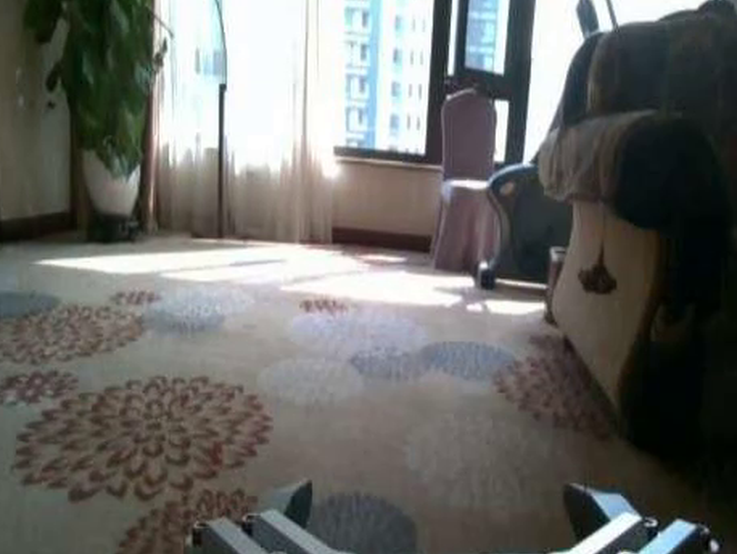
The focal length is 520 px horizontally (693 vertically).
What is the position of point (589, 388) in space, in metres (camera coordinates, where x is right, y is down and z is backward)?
(0.755, 0.285, -1.722)

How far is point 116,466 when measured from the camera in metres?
1.154

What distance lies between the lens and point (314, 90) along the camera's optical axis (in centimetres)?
387.0

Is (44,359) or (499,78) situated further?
(499,78)

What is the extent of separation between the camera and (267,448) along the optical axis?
126.2 cm

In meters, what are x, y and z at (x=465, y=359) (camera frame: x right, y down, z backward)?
(0.358, 0.228, -1.892)

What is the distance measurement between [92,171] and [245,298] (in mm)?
1542

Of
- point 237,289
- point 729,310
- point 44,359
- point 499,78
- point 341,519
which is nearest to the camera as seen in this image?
point 341,519

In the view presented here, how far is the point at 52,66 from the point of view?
140.41 inches

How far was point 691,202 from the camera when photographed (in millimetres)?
1250

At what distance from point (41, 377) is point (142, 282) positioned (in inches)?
41.28

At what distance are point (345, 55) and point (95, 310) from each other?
8.068ft

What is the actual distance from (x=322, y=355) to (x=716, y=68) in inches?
61.62

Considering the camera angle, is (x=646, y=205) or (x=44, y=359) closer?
(x=646, y=205)

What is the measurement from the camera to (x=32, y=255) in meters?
2.991

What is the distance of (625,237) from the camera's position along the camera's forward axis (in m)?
1.392

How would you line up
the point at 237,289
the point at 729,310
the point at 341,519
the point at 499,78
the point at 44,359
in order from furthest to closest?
the point at 499,78, the point at 237,289, the point at 44,359, the point at 729,310, the point at 341,519

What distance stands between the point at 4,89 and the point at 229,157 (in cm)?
131.8

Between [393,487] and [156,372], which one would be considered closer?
[393,487]

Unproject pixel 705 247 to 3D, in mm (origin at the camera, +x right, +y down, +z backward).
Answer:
(846, -57, -1258)

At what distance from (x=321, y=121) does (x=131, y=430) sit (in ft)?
9.281

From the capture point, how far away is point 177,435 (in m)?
1.293

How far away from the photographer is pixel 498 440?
4.458ft
